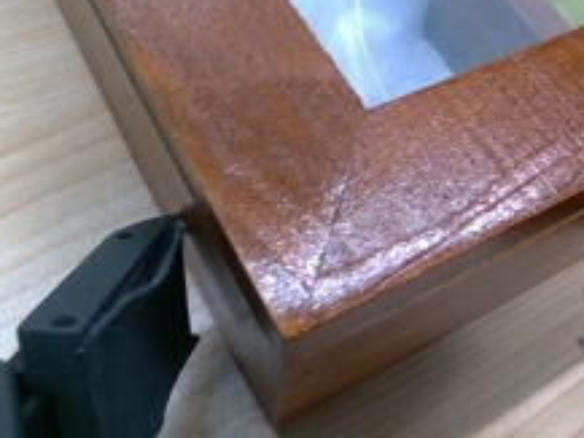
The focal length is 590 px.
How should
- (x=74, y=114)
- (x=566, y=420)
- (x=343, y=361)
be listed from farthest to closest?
(x=74, y=114) → (x=566, y=420) → (x=343, y=361)

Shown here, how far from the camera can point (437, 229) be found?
6.7cm

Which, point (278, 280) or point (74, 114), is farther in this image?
point (74, 114)

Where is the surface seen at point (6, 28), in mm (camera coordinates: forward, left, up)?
(156, 73, 49)

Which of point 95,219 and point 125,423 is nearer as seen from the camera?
point 125,423

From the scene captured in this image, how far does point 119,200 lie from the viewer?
13.4 cm

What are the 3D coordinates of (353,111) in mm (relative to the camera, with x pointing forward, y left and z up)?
(69, -7, 13)

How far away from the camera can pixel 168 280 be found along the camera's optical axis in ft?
0.27

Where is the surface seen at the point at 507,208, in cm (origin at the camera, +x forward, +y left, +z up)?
(7.1, -2.7, 0.1)

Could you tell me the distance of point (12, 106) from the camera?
0.475 ft

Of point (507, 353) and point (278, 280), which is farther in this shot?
point (507, 353)

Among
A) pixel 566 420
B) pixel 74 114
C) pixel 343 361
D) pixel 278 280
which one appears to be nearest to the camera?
pixel 278 280

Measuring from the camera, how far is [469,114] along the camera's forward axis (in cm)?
7.7

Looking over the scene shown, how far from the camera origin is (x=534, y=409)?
117mm

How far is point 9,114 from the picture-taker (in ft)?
0.47

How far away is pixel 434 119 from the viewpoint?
71 millimetres

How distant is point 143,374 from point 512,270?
57 mm

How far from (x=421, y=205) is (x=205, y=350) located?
69mm

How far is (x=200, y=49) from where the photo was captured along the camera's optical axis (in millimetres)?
72

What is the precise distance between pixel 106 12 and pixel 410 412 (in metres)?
0.09

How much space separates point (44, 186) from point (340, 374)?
0.08 meters
